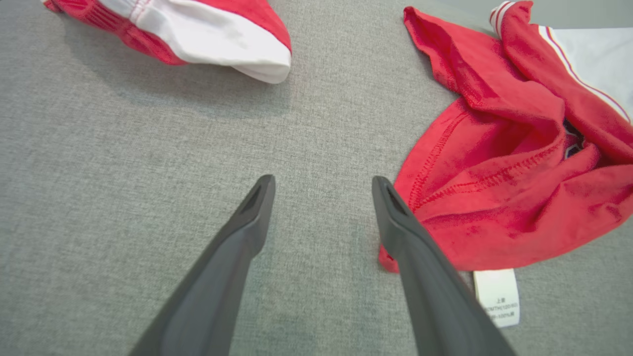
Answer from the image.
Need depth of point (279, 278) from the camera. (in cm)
12.2 centimeters
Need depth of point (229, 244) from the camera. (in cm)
7.1 centimeters
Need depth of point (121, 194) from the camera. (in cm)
12.4 centimeters
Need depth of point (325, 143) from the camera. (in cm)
15.9 centimeters
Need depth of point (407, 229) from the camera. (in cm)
7.6 centimeters
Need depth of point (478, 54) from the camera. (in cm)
22.3 centimeters
